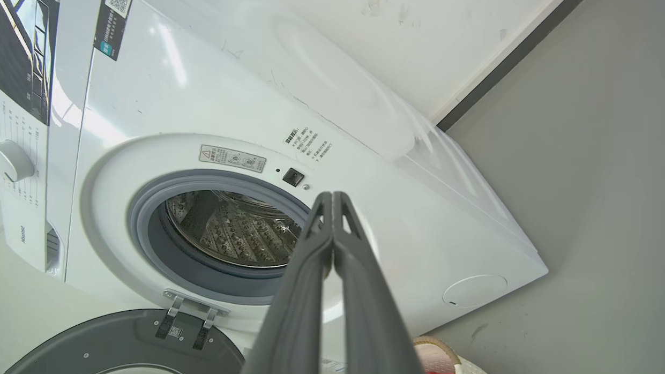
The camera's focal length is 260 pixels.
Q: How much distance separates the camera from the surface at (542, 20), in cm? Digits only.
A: 70.2
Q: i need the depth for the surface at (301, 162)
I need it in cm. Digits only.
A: 31.3
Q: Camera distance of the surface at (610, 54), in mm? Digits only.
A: 554
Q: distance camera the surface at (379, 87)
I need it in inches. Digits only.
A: 26.6
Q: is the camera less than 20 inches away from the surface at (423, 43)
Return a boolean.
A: false
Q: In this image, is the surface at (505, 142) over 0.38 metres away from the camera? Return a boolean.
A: true
